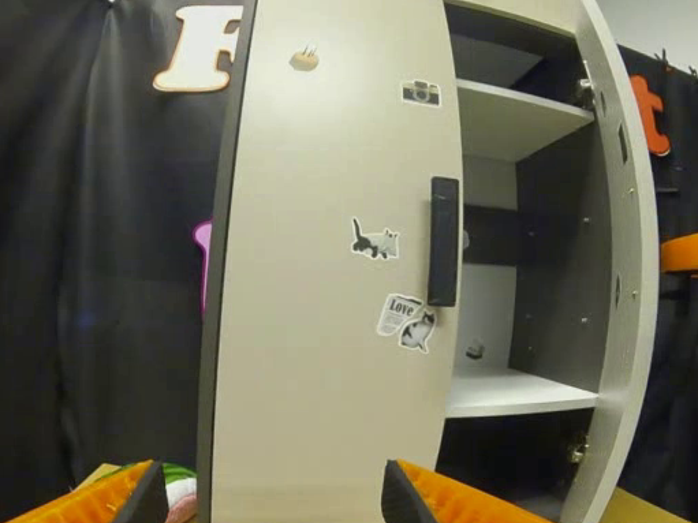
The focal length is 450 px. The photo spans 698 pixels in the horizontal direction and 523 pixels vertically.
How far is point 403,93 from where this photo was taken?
0.464 m

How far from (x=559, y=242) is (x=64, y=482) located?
112.8cm

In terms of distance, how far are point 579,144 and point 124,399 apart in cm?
99.0

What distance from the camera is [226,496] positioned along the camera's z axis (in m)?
0.405

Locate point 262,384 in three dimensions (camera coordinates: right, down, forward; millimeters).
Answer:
(-84, 141, 418)

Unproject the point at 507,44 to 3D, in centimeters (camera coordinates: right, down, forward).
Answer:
(27.4, -39.7, 60.1)

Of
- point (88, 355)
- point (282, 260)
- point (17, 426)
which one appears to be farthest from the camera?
point (88, 355)

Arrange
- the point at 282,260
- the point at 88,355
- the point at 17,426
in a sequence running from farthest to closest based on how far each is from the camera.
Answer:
the point at 88,355 → the point at 17,426 → the point at 282,260

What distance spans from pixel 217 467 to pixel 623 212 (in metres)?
0.597

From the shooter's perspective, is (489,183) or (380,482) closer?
(380,482)

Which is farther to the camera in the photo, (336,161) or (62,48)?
(62,48)

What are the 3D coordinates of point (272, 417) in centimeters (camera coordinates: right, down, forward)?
(-7.4, 18.2, 41.7)

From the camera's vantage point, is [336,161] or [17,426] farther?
[17,426]

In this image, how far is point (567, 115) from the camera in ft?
1.834

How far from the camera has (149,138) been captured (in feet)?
2.618

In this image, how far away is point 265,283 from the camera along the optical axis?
42.4 centimetres

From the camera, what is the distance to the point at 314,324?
0.429 metres

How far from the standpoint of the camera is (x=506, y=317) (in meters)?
0.799

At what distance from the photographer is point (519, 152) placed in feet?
2.446

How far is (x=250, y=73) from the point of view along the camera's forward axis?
43.8 centimetres

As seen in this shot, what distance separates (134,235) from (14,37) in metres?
0.503

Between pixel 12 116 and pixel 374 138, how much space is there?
23.34 inches

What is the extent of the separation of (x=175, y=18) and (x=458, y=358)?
1.045 meters
